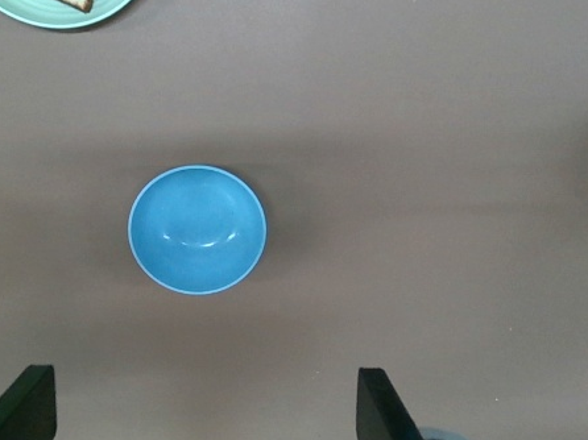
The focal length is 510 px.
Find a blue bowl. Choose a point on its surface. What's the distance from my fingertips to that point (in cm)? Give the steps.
Where the fingertips would meet: pixel (209, 377), depth ≈ 16.4 cm
Blue bowl: pixel (198, 221), depth ≈ 54.2 cm
Ahead = object depth − fingertip depth = 54.2 − 16.4 = 37.8 cm
Right of the fingertips ≈ -3.5 cm
Down from the fingertips ≈ -2.3 cm
Total distance = √(ahead² + right² + down²) = √(37.8² + (-3.5)² + (-2.3)²) = 38.0 cm
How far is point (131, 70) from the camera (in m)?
0.506
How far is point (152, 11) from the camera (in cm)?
49.2
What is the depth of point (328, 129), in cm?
52.9
